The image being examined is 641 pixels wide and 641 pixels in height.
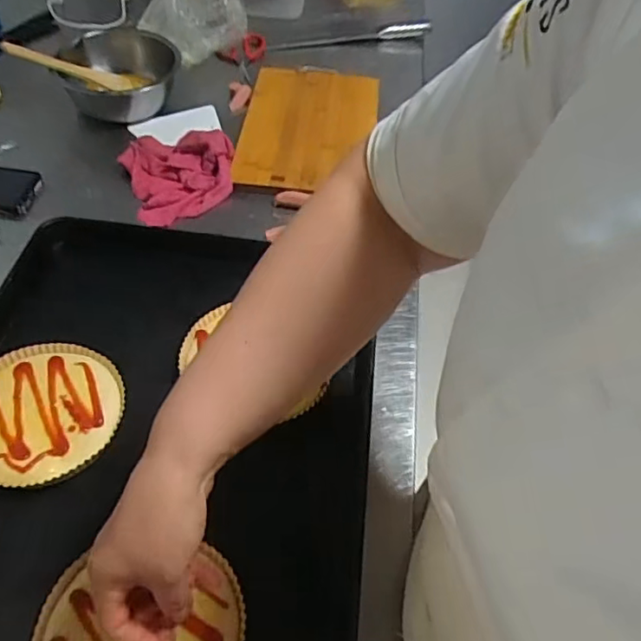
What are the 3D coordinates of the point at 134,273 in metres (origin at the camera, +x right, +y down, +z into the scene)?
(-0.213, -0.054, 0.661)

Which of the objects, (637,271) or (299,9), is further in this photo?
(299,9)

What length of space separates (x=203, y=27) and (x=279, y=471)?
68.8 centimetres

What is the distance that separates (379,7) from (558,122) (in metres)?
1.081

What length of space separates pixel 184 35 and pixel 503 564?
899mm

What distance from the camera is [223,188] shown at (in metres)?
0.750

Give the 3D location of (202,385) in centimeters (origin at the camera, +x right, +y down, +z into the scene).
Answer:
(-6.9, 3.8, 33.5)

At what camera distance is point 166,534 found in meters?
0.327

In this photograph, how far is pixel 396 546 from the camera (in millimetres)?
467

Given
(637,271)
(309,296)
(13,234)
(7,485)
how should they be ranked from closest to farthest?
(637,271) → (309,296) → (7,485) → (13,234)

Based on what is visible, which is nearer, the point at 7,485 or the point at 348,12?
the point at 7,485

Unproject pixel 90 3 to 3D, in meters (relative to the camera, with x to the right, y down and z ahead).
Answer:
(-0.419, -0.576, 1.060)

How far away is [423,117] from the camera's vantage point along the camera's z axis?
1.010 ft

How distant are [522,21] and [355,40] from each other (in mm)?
847

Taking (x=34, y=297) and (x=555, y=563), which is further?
(x=34, y=297)

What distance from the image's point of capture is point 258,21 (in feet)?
3.433

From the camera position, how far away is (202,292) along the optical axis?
66.3 cm

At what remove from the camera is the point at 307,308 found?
35.6 cm

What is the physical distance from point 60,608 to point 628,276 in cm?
43.1

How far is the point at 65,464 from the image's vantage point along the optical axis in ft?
1.600

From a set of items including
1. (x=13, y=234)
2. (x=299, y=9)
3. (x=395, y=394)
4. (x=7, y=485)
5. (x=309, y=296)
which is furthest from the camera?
(x=299, y=9)

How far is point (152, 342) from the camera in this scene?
2.033 feet

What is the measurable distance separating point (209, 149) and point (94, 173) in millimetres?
180
